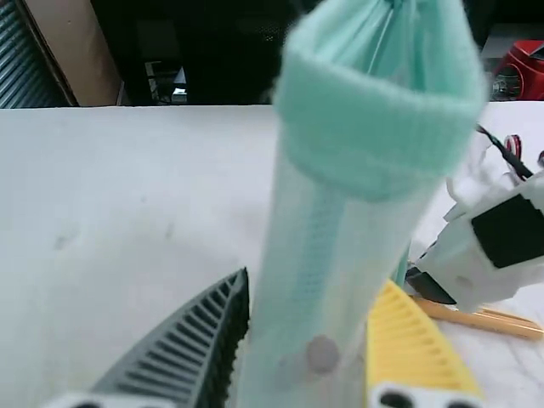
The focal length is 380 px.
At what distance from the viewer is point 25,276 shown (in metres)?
0.28

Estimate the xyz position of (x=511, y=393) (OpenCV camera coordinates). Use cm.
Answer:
(14.3, 11.3, 22.9)

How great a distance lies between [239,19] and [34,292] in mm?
418

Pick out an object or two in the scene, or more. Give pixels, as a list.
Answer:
- pouch (357,212)

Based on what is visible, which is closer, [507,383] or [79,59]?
[507,383]

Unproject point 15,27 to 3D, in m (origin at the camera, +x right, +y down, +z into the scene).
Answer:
(-0.541, -0.372, 0.803)

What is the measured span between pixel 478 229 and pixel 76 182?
326 millimetres

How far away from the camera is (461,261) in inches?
7.81

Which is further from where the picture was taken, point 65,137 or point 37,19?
point 37,19

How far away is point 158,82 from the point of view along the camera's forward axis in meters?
1.56

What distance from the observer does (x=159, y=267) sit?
28.7 centimetres

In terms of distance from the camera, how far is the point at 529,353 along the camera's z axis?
0.25 metres

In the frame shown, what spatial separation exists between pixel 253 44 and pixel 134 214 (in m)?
0.34

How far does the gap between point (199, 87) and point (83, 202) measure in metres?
0.36

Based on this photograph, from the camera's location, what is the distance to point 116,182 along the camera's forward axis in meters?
0.35

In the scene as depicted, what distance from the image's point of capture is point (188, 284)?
277 mm

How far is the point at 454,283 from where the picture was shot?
210 millimetres

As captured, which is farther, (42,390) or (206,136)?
(206,136)
